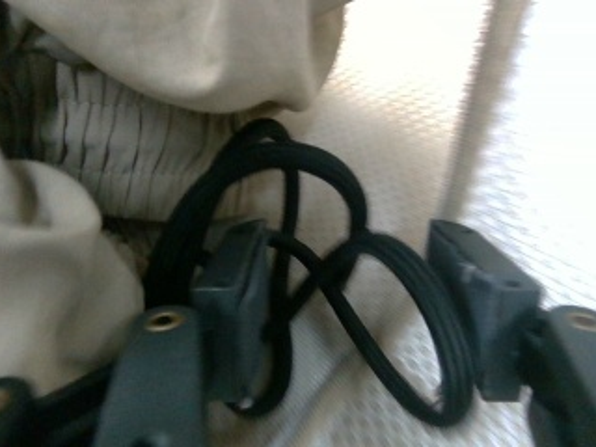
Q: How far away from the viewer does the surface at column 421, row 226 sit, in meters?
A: 0.132 m.
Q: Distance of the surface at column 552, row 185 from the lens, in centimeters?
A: 13.6 cm.
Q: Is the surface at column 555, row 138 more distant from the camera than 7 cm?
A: Yes.
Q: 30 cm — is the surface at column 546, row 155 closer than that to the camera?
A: Yes.
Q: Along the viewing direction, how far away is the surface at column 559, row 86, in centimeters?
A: 16.0 cm.
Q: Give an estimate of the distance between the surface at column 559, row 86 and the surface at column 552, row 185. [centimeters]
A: 5.3 cm.
